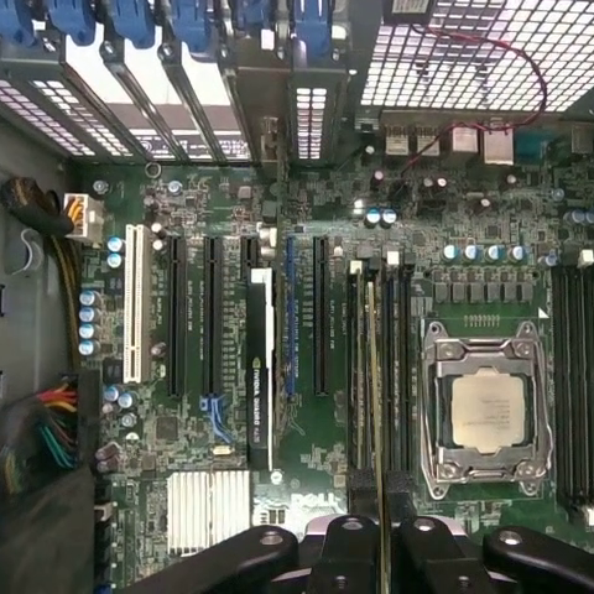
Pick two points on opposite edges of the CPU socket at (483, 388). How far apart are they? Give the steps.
Actual size ~ 8.3 cm
Opposite edges: (481, 338), (488, 481)
Apparent size = sqrt((488 - 481)**2 + (481 - 338)**2) = 143 px
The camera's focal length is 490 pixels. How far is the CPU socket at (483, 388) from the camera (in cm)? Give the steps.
Distance from the camera = focal length * actual size / apparent size = 490 * 8.3 / 143 = 28.4 cm
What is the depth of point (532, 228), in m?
0.298
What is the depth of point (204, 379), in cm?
27.6
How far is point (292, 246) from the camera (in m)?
0.286
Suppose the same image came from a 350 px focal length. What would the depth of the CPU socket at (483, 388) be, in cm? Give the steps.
Distance from the camera = focal length * actual size / apparent size = 350 * 8.3 / 143 = 20.3 cm
